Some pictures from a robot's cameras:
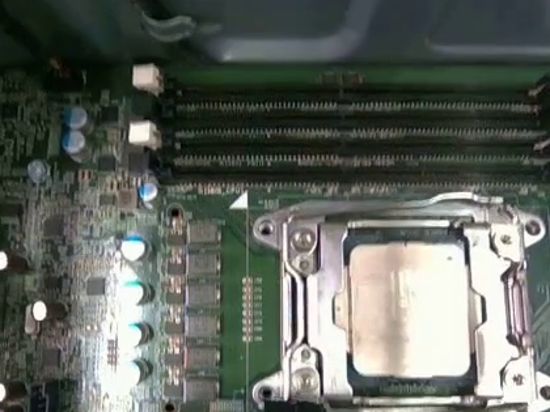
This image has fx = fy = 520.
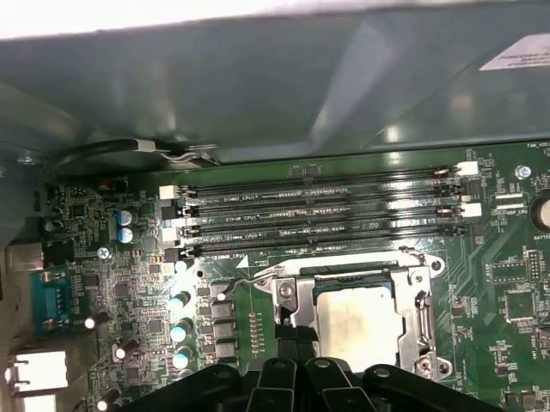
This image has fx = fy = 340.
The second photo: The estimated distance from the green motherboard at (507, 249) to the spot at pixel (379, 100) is 139 millimeters.
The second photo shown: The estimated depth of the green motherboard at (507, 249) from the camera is 185 millimeters.
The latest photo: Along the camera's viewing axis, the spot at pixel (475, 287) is 184 millimeters out.
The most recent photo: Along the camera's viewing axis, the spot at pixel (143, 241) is 182 millimeters out.
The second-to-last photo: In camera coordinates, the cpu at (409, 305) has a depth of 172 millimeters.
